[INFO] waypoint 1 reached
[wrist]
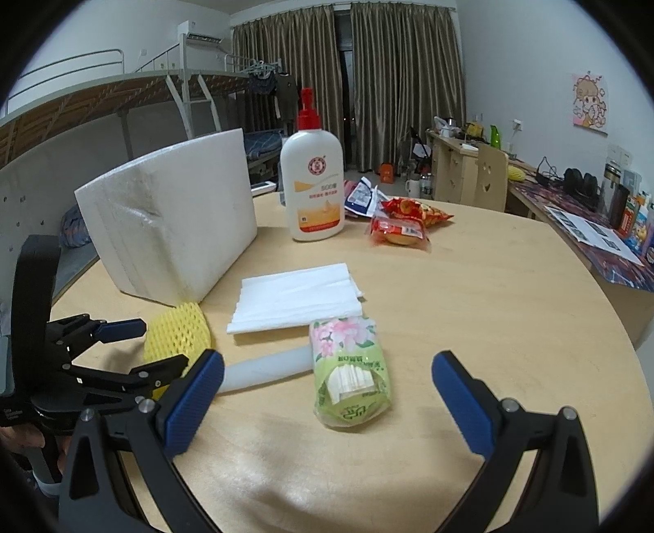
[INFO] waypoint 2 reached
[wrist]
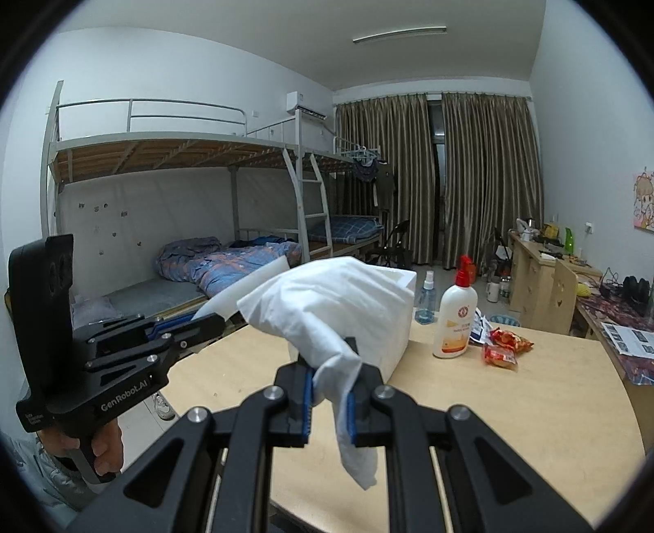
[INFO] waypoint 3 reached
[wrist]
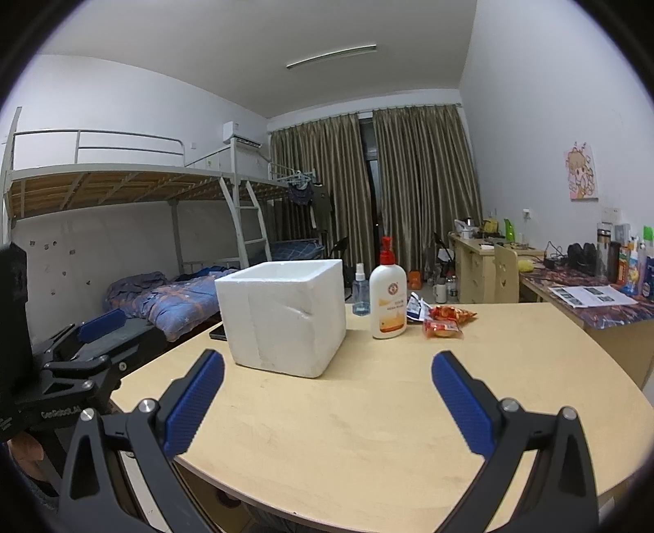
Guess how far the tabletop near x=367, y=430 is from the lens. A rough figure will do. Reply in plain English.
The scene depth at the tabletop near x=367, y=430 is 0.25m.
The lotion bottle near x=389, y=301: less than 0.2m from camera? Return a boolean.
false
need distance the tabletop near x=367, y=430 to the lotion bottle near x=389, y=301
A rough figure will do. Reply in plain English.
In the real scene, the tabletop near x=367, y=430 and the lotion bottle near x=389, y=301 are separated by 0.25m, point to point.
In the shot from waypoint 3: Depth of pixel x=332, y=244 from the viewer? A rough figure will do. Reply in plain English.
The distance between the camera and pixel x=332, y=244 comes out to 3.92m.
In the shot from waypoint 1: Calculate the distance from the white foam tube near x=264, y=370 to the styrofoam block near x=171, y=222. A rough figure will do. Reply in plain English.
Going straight from the white foam tube near x=264, y=370 to the styrofoam block near x=171, y=222 covers 0.15m.
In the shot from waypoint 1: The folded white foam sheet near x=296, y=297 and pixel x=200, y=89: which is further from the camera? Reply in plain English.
Between the folded white foam sheet near x=296, y=297 and pixel x=200, y=89, the more distant from the lens is pixel x=200, y=89.
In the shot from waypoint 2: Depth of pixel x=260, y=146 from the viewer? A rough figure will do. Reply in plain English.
Pixel x=260, y=146 has a depth from the camera of 1.69m.
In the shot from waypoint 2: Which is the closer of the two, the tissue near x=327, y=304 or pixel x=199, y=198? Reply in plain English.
Comparing the tissue near x=327, y=304 and pixel x=199, y=198, the smaller distance from the camera belongs to the tissue near x=327, y=304.
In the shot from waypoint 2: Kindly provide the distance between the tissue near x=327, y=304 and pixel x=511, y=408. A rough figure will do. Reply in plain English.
The distance separating the tissue near x=327, y=304 and pixel x=511, y=408 is roughly 0.37m.
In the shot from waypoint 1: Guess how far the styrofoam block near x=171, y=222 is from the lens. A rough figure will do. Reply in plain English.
The scene depth at the styrofoam block near x=171, y=222 is 0.18m.
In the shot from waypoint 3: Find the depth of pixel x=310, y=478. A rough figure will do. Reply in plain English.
The distance between the lens and pixel x=310, y=478 is 0.19m.
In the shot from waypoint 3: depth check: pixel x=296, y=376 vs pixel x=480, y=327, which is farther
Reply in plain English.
Comparing pixel x=480, y=327 and pixel x=296, y=376, the more distant object is pixel x=480, y=327.
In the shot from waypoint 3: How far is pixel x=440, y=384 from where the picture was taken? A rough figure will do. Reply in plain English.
The range from the camera to pixel x=440, y=384 is 0.10m.
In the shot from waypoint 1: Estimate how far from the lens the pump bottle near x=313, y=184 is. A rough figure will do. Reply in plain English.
The estimated depth of the pump bottle near x=313, y=184 from the camera is 0.28m.
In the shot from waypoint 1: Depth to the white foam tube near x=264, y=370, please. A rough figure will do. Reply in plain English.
The z-distance from the camera to the white foam tube near x=264, y=370 is 0.17m.
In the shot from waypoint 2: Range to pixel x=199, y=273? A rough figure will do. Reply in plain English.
Measured from the camera, pixel x=199, y=273 is 1.45m away.
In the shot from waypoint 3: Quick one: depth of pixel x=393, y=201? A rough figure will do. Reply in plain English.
Pixel x=393, y=201 has a depth from the camera of 3.44m.
